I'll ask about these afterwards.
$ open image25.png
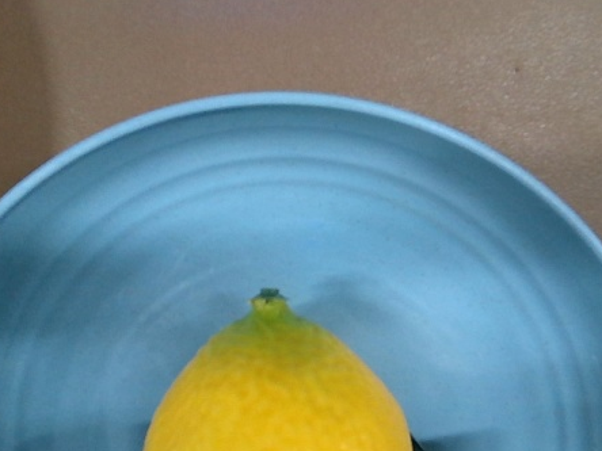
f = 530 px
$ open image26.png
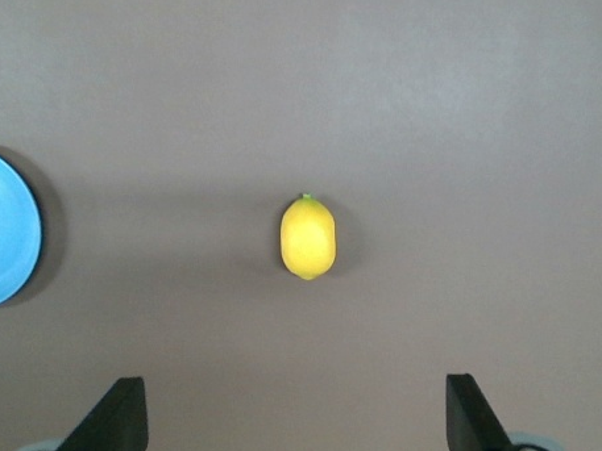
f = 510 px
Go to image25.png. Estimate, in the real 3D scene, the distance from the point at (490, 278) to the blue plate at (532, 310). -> 1.4 centimeters
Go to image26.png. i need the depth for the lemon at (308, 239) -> 53.2 centimeters
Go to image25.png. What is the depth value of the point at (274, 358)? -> 10.7 centimeters
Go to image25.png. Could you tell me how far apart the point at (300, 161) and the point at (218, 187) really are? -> 2.2 centimeters
